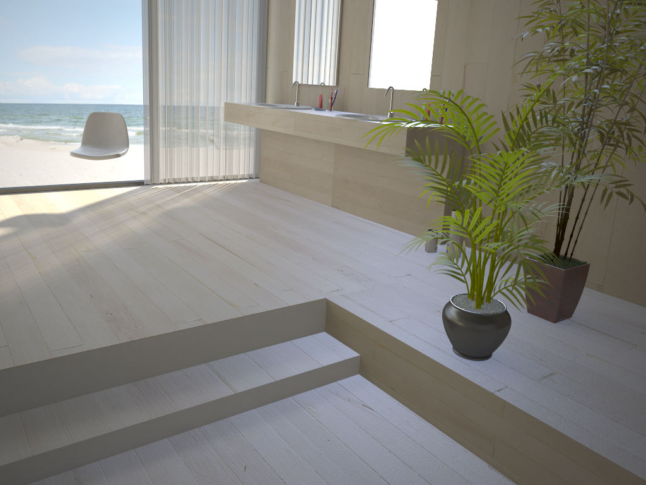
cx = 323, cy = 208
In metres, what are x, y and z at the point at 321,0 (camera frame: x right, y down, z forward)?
(-0.01, -1.75, 4.68)

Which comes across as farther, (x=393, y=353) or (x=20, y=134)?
(x=20, y=134)

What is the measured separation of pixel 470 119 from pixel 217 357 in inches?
55.5

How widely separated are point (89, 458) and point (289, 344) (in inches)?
37.9

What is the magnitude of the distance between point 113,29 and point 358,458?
46.3 feet

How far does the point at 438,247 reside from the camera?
3631 mm

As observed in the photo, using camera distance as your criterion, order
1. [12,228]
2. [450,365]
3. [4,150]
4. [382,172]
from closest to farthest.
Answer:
[450,365]
[12,228]
[382,172]
[4,150]

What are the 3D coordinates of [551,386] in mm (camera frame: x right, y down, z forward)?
(807, 627, 1977)

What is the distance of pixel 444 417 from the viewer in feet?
6.89

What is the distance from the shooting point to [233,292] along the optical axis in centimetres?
267

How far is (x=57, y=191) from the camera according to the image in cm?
463

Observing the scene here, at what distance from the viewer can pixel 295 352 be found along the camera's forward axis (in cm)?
248

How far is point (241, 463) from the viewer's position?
74.1 inches

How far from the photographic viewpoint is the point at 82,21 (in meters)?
13.6

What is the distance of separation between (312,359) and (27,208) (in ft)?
8.86

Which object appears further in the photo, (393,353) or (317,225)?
(317,225)

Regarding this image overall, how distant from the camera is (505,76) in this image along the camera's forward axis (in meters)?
3.32

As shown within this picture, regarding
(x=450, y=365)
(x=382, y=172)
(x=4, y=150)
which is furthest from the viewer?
(x=4, y=150)

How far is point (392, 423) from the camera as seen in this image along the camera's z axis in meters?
2.16

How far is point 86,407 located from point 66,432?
0.15 meters

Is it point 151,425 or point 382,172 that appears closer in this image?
point 151,425

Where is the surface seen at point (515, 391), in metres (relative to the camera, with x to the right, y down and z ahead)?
(0.66, 0.63, 1.92)

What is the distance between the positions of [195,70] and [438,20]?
7.71 feet
